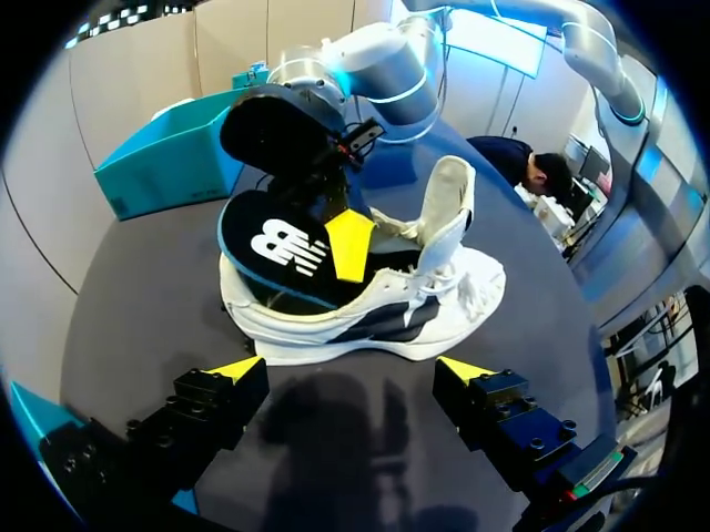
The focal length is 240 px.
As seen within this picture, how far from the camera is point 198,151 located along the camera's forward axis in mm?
267

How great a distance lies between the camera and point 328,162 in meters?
0.160

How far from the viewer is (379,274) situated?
0.477ft

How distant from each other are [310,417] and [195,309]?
17.8cm

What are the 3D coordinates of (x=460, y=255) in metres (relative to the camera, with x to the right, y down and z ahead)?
(0.093, -0.014, 0.187)

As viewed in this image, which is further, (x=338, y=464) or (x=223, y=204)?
(x=223, y=204)

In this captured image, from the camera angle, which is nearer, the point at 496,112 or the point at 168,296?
the point at 168,296

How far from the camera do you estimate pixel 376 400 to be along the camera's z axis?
197 millimetres

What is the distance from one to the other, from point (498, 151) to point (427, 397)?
101.6 cm

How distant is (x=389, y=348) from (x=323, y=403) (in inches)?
3.24

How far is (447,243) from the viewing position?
0.121m

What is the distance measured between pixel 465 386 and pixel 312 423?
0.519 ft

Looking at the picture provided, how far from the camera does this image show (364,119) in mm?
631

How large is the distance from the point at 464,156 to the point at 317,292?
2.010ft

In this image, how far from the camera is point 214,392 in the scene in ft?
0.195

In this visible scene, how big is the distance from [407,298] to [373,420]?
0.397 feet

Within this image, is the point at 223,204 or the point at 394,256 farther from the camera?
the point at 223,204

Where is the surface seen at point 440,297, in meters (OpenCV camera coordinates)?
(0.076, 0.022, 0.191)

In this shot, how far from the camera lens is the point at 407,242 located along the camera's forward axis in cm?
18.7

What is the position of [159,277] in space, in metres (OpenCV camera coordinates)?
(-0.274, 0.008, 0.249)

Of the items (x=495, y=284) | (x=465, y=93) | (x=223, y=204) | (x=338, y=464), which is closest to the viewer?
(x=338, y=464)

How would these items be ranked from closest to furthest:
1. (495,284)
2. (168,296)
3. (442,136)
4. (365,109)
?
(495,284) < (168,296) < (442,136) < (365,109)

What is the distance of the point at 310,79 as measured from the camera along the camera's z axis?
0.576 feet
